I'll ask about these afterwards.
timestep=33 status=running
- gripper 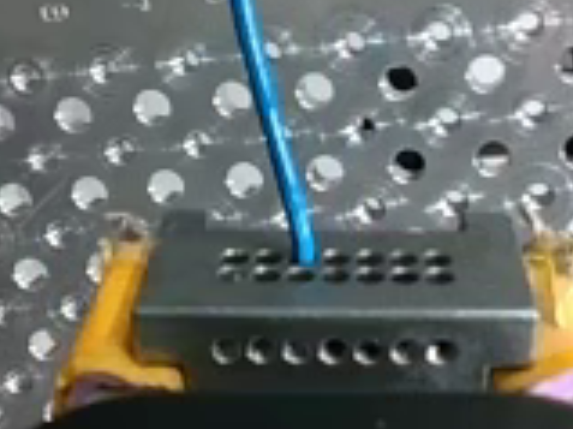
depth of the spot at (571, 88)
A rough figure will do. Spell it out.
twenty-four centimetres
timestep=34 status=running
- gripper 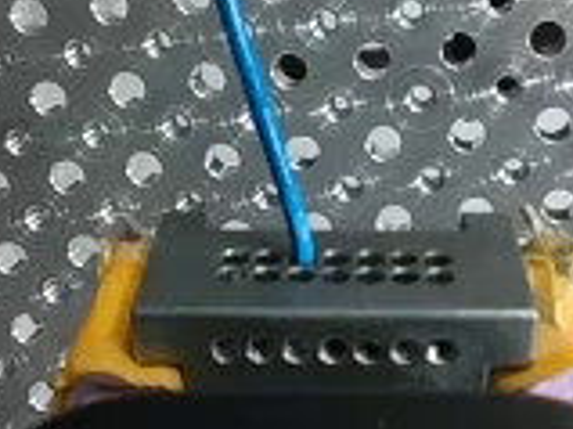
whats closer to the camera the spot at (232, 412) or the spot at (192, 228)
the spot at (232, 412)
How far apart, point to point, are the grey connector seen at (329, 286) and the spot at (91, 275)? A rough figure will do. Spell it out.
seventeen centimetres
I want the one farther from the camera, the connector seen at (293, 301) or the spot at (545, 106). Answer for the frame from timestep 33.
the spot at (545, 106)
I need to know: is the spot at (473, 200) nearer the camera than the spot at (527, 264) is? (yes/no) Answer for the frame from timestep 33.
no
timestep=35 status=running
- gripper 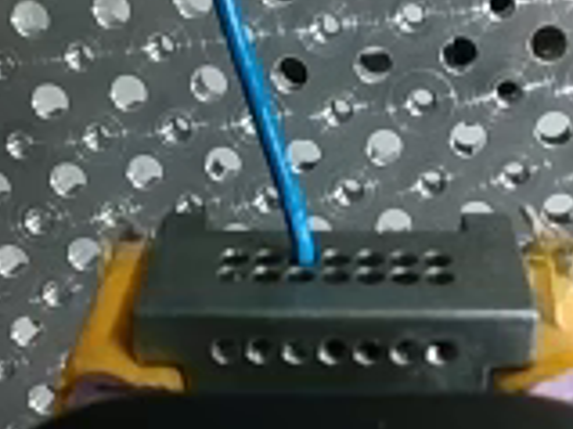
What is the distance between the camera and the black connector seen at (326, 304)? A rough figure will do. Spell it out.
twelve centimetres
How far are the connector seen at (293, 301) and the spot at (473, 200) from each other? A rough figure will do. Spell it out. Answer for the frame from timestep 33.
fifteen centimetres
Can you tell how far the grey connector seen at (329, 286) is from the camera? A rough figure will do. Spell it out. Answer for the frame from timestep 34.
twelve centimetres
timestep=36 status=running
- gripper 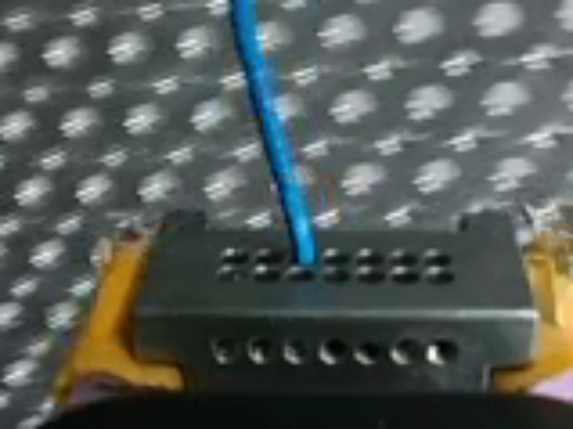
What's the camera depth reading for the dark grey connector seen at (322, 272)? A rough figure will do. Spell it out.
twelve centimetres
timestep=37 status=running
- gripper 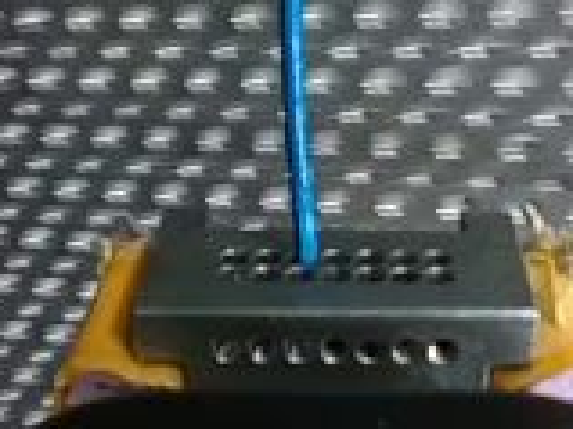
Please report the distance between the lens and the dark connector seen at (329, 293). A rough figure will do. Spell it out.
twelve centimetres
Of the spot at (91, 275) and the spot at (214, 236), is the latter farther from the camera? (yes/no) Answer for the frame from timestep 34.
no
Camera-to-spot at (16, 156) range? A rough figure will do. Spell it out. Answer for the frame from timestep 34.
twenty-seven centimetres
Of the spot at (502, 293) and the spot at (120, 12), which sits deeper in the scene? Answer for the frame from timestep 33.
the spot at (120, 12)
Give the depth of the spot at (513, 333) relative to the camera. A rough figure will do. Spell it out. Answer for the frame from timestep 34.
eleven centimetres
